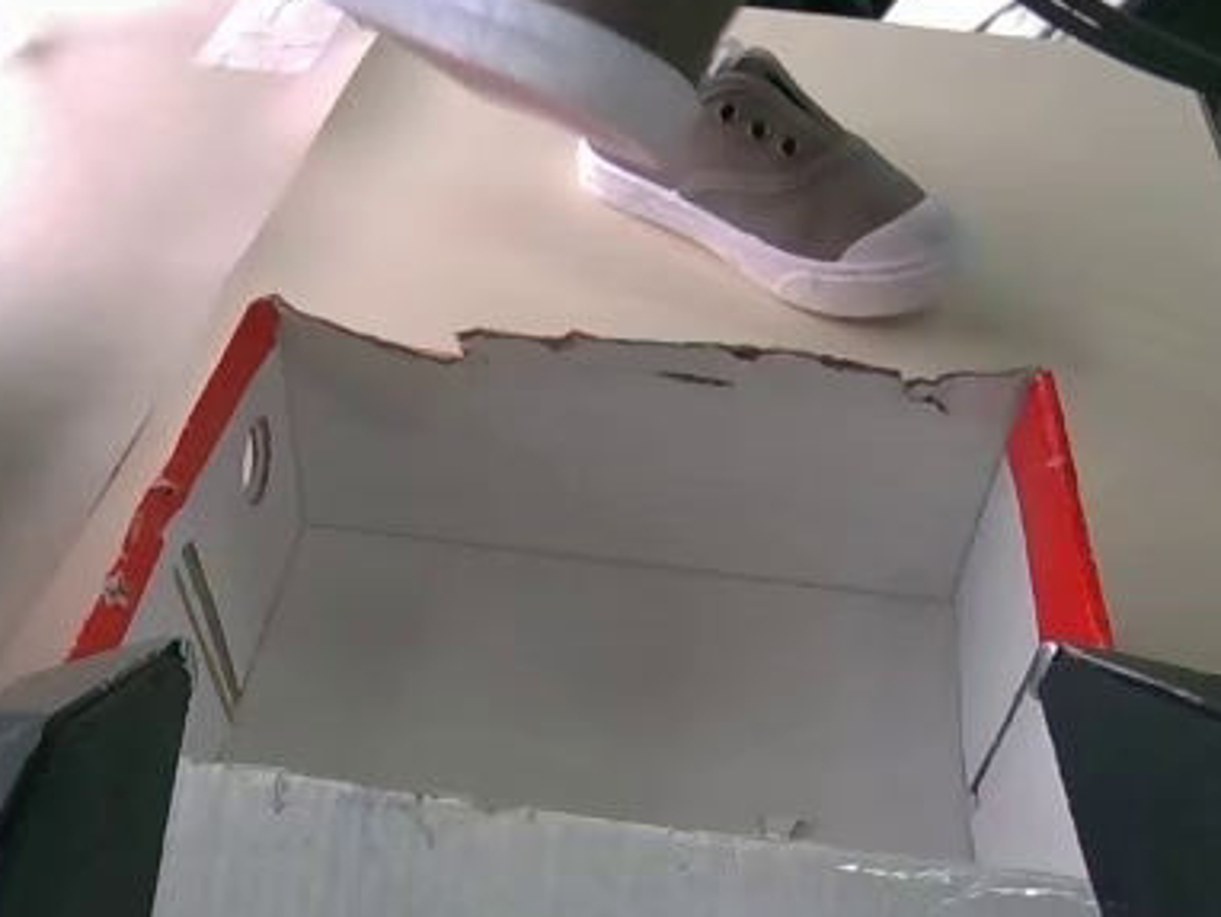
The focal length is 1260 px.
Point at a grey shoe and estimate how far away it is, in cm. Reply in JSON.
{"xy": [775, 186], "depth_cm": 43.6}
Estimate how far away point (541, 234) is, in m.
0.48
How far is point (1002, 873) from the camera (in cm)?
20.5
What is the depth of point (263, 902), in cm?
21.2
